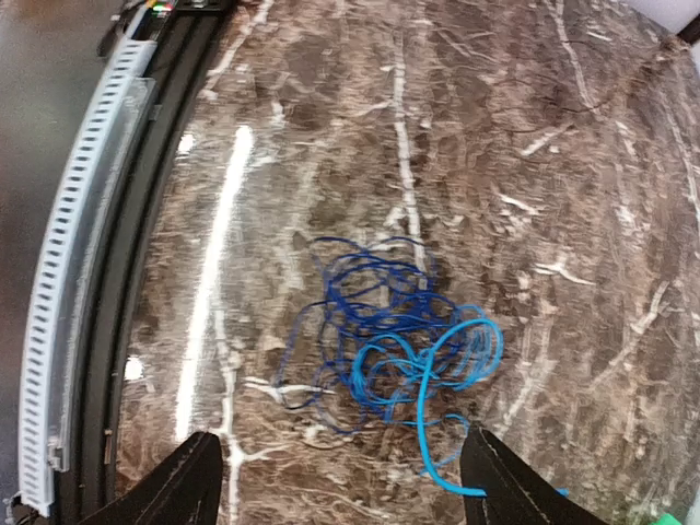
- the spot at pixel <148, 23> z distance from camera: 334mm
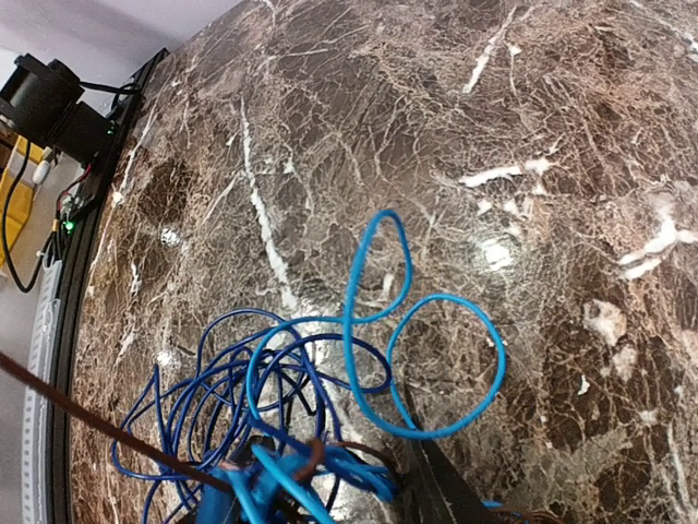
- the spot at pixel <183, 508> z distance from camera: 144mm
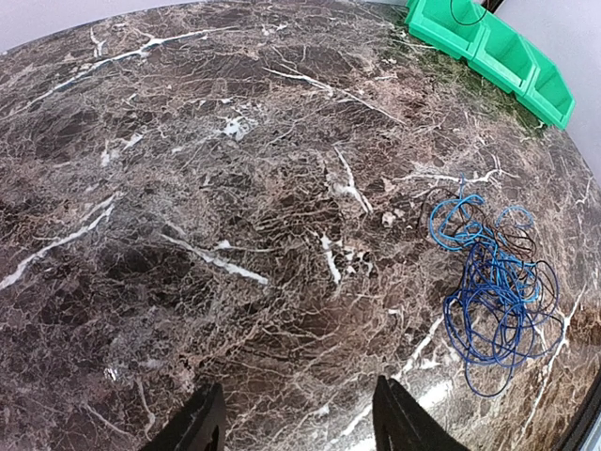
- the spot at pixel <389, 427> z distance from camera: 66mm
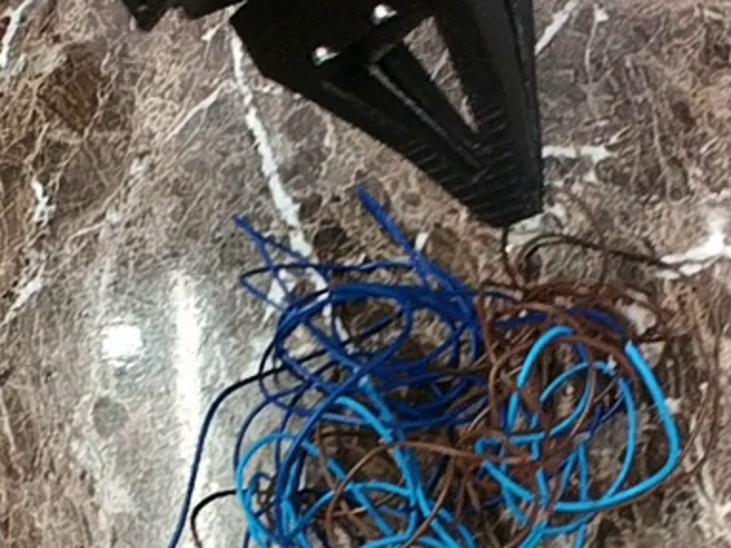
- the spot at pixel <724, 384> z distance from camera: 197mm
